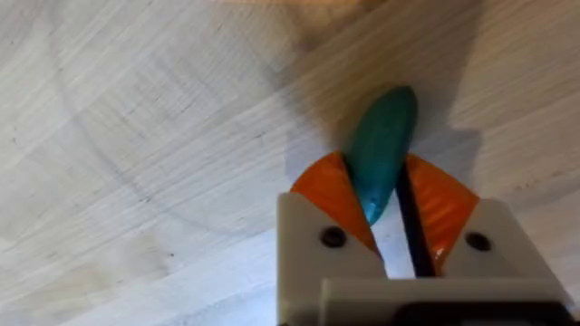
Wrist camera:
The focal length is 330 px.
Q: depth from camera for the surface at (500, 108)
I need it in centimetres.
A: 18.2 centimetres.
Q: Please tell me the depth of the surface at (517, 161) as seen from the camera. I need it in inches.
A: 7.7 inches.
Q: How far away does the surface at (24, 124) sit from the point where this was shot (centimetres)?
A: 21.7 centimetres.
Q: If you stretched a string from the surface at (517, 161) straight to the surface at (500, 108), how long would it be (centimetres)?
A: 3.7 centimetres.
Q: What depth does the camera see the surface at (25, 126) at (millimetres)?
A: 217 millimetres.
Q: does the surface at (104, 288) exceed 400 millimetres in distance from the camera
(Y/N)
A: N.
